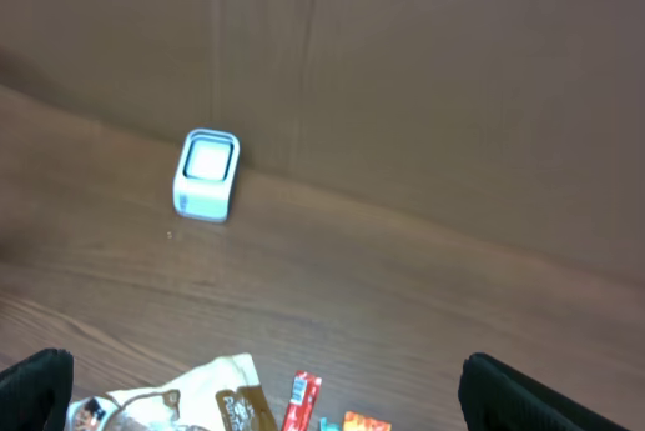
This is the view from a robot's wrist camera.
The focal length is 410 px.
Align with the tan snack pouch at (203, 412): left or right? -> Should be left.
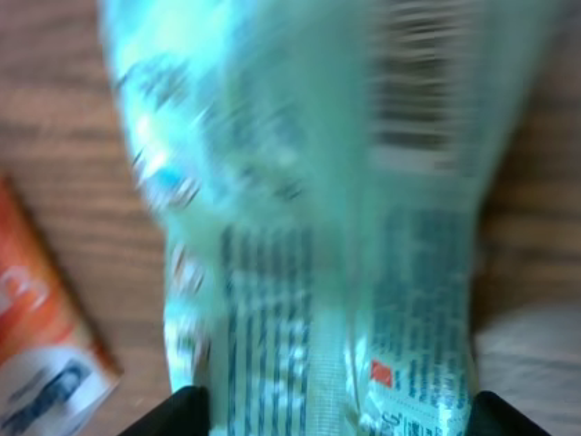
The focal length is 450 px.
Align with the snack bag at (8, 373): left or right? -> Should be left.
